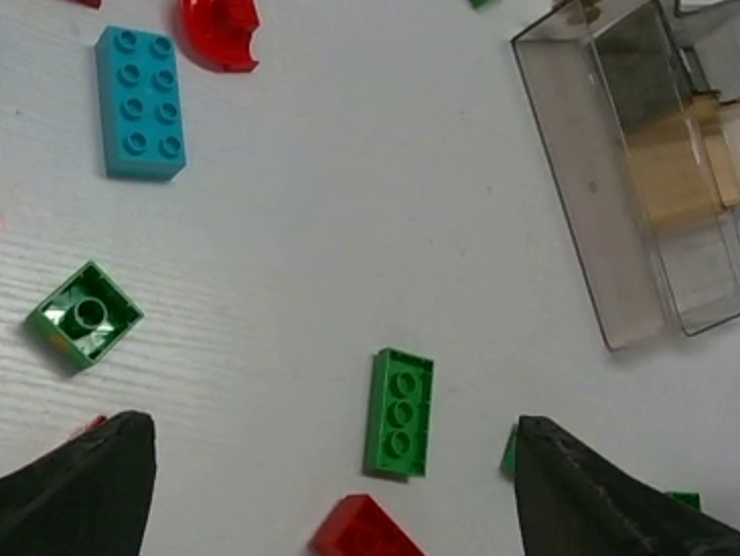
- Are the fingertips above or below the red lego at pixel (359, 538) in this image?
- In the image, the fingertips are above the red lego at pixel (359, 538).
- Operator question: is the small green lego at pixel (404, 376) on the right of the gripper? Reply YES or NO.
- YES
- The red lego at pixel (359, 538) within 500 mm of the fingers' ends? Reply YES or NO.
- YES
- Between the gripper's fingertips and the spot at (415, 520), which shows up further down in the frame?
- In the frame, the spot at (415, 520) appears further down.
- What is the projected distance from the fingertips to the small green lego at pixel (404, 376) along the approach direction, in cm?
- About 17.5 cm along the axis.
